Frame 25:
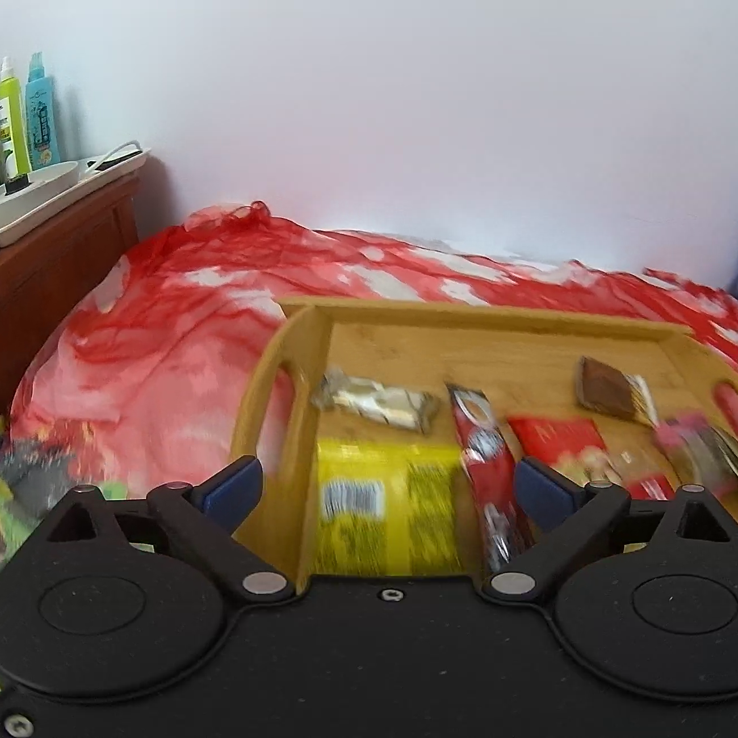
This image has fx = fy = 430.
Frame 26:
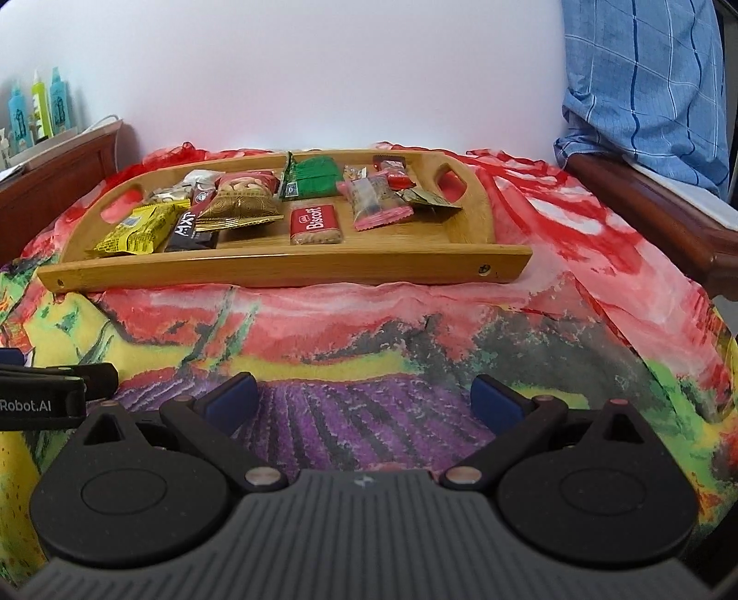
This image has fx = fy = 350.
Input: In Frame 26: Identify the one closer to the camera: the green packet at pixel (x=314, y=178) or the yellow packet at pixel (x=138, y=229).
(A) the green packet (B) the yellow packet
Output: B
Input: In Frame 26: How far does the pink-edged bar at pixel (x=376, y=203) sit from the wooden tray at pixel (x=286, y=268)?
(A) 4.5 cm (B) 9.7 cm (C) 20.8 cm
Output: B
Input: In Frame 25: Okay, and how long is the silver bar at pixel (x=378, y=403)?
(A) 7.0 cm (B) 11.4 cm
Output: A
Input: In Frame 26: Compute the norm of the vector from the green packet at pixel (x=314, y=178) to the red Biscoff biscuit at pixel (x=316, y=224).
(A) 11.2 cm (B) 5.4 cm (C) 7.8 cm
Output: C
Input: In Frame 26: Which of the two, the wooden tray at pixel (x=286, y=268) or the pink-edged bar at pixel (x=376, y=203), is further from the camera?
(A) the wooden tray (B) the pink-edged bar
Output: B
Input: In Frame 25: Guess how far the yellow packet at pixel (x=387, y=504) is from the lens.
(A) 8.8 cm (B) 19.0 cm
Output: B
